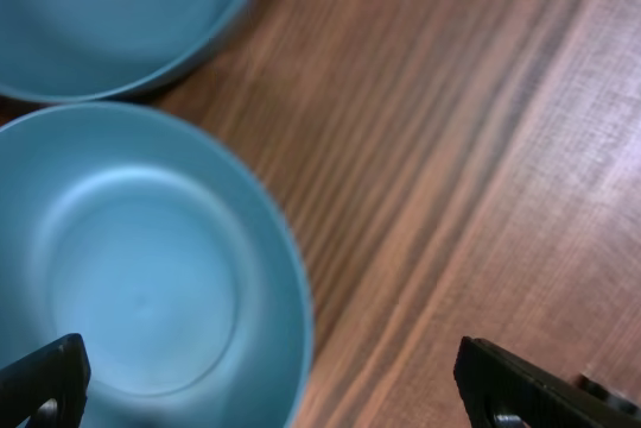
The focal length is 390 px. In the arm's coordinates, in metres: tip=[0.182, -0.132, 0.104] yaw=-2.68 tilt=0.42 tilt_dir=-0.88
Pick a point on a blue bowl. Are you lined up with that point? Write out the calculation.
Blue bowl: pixel (49, 51)
Going straight down, the gripper lands at: (298, 290)
Error right in the image ≈ -0.147 m
Error up in the image ≈ 0.122 m
Image right, in the arm's axes = (cos(yaw), sin(yaw)) = (cos(-2.68), sin(-2.68)) = (-0.895, -0.445)
Image up, in the arm's axes = (-sin(yaw), cos(yaw)) = (0.445, -0.895)
Move = error right * image right + error up * image up = -0.147 * (-0.895, -0.445) + 0.122 * (0.445, -0.895) = (0.186, -0.044) m
Goal = tip + move = (0.182, -0.132) + (0.186, -0.044) = (0.368, -0.176) m
Length of the move = sqrt(0.186^2 + (-0.044)^2) = 0.191 m
Lined up (within 0.02 m)? 0.191 >= 0.02, so no
